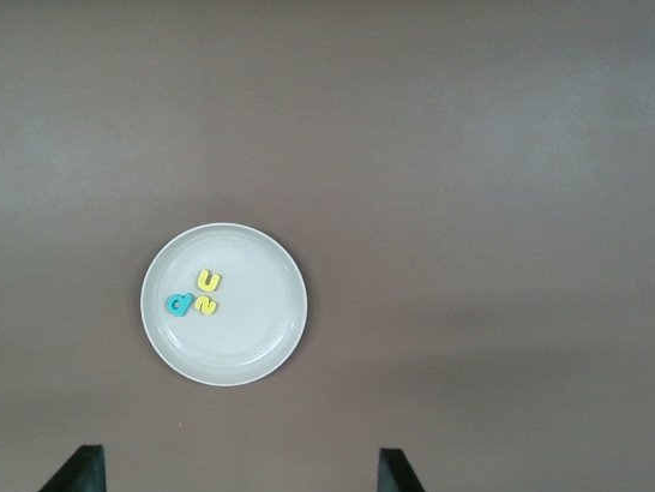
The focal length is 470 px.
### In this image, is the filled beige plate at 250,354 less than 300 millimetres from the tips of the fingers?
No.

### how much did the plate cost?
Can't tell from a photo.

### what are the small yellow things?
Letter-shaped pieces.

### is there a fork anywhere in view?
No, there's no fork in view.

